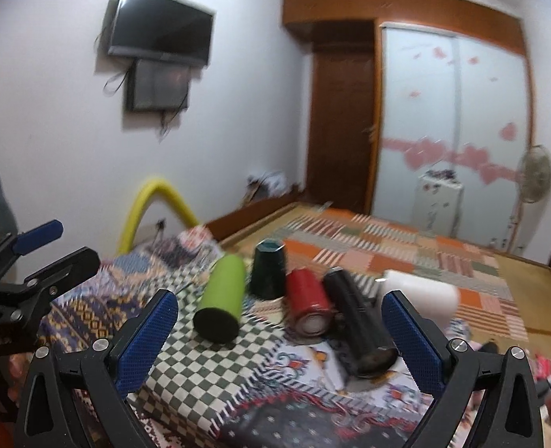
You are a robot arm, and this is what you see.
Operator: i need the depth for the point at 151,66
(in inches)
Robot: 38.4in.
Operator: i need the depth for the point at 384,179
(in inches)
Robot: 80.0in.
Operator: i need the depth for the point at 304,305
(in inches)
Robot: 12.5in.
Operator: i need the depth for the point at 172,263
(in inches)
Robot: 26.6in.
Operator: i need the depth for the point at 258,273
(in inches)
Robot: 16.3in.
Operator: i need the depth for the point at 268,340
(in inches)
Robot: 12.5in.
